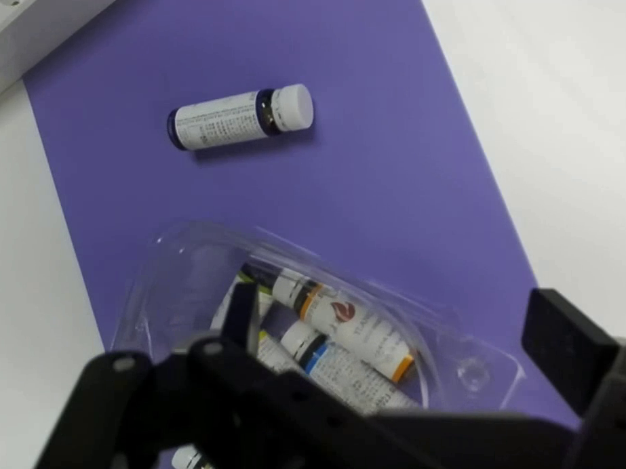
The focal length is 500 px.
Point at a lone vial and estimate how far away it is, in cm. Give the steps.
Pixel: (225, 120)
Endpoints: (168, 131), (313, 105)
Size in pixels = √((313 − 168)² + (131 − 105)²) = 147 px
Real size ≈ 8.0 cm
Distance from the camera = focal length × real size ÷ size in pixels = 500 × 8.0 ÷ 147 = 27.2 cm
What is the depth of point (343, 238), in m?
0.26
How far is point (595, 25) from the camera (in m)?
0.21
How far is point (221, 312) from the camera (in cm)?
26.1
